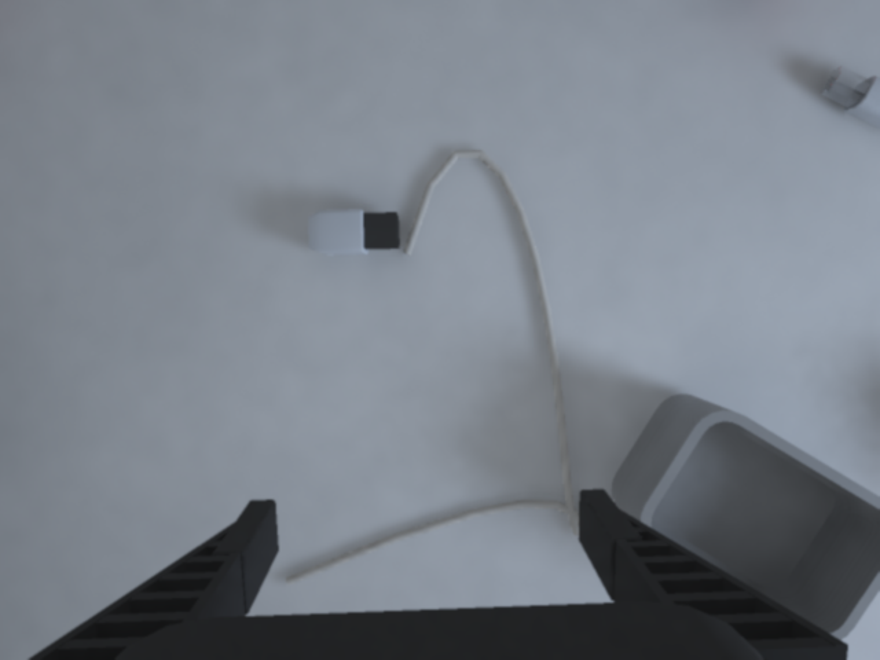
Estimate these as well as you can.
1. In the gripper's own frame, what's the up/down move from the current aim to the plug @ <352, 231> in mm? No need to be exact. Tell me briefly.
A correction of 87 mm up.
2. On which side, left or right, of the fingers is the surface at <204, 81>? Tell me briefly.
My answer: left.
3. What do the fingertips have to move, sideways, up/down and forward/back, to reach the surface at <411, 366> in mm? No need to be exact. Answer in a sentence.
The surface at <411, 366> is 8 mm to the left, 20 mm up and 123 mm forward.
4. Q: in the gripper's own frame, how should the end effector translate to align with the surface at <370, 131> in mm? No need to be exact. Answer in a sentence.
27 mm to the left and 137 mm up should do it.
